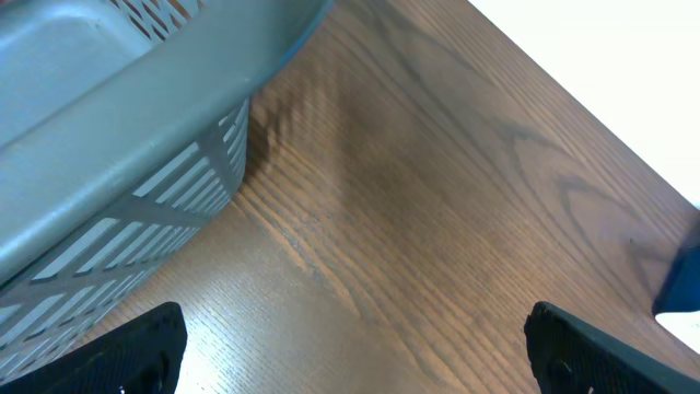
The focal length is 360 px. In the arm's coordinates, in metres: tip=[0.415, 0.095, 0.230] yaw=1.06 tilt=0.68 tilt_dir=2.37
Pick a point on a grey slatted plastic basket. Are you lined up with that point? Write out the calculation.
Grey slatted plastic basket: at (125, 104)
Spot straight below the gripper: (296, 283)
Offset right in the image ≈ -0.056 m
Offset up in the image ≈ 0.051 m
Image right, in the arm's axes = (cos(yaw), sin(yaw)) = (cos(1.06), sin(1.06)) = (0.489, 0.872)
Image up, in the arm's axes = (-sin(yaw), cos(yaw)) = (-0.872, 0.489)
Move = offset right × image right + offset up × image up = -0.056 × (0.489, 0.872) + 0.051 × (-0.872, 0.489) = (-0.072, -0.024) m
Goal = tip + move = (0.415, 0.095) + (-0.072, -0.024) = (0.343, 0.071) m
Distance to move = √((-0.072)² + (-0.024)²) = 0.076 m
Lined up (within 0.02 m)? 0.076 ≥ 0.02, so no
